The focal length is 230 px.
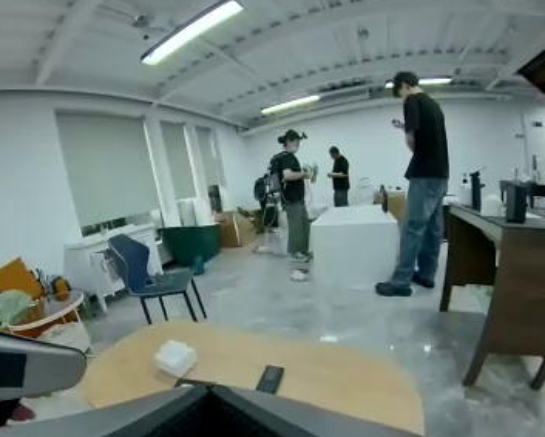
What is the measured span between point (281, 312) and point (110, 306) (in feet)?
6.292

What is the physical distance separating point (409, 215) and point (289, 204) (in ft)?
4.374

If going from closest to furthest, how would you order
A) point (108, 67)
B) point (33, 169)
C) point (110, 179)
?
1. point (33, 169)
2. point (108, 67)
3. point (110, 179)

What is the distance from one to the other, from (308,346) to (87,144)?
133.55 inches

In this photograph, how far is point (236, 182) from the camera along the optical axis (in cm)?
571.9

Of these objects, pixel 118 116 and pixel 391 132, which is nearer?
pixel 118 116

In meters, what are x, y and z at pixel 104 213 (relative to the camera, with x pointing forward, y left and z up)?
(2.640, 2.237, 0.161)

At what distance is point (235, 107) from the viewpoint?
4842 mm

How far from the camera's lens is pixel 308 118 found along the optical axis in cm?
541.8

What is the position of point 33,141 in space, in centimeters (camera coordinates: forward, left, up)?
(172.0, 249.2, 104.5)

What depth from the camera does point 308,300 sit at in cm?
191.9

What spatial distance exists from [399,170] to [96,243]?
5593 mm

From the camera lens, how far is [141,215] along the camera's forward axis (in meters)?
3.368

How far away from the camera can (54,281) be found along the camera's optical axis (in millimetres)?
1374

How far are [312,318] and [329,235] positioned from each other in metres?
0.786

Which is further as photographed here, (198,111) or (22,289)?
(198,111)

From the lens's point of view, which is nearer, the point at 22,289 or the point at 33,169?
the point at 22,289

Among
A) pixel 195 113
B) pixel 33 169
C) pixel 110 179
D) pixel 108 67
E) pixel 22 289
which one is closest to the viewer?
pixel 22 289

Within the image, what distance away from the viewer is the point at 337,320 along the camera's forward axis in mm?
1570

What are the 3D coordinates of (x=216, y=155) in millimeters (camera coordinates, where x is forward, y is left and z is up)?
(5272, 1212, 1477)

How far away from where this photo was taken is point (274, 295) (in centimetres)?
207.6

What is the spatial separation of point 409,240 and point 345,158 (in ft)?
10.300

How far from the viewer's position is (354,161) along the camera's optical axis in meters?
5.351
